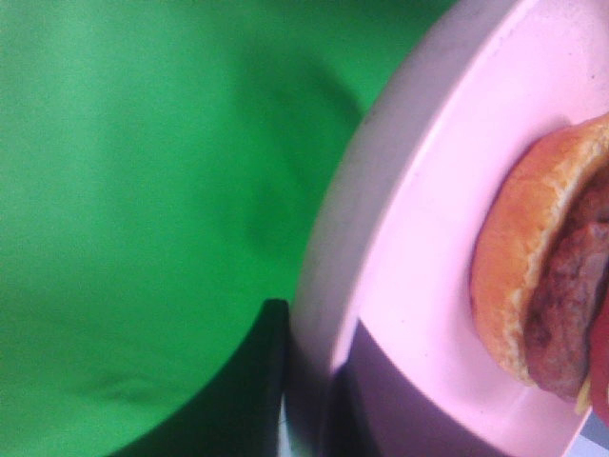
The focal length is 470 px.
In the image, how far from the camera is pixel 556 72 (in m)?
0.141

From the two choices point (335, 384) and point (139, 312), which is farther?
point (139, 312)

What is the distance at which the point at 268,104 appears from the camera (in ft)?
0.761

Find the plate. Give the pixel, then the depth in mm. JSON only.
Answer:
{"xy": [419, 239], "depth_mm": 136}

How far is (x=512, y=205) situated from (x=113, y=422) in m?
0.199

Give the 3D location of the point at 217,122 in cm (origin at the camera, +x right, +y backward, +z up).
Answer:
(-4.0, -21.5, 4.0)

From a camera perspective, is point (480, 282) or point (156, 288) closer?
point (480, 282)

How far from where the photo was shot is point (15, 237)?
170 millimetres

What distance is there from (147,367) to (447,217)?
0.164 metres

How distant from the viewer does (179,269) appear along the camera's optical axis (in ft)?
0.739

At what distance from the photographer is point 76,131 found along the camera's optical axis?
0.174 meters

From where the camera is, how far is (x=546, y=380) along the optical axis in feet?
0.476

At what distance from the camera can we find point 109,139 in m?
0.183

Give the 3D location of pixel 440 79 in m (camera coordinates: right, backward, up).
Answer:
(0.023, -0.080, 0.022)

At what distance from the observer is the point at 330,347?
0.084m

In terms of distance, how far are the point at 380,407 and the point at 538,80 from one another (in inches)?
4.29

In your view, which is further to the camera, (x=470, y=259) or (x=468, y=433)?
(x=470, y=259)

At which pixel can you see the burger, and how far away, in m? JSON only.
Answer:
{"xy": [548, 285], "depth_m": 0.140}

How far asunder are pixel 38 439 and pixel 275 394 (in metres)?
0.175
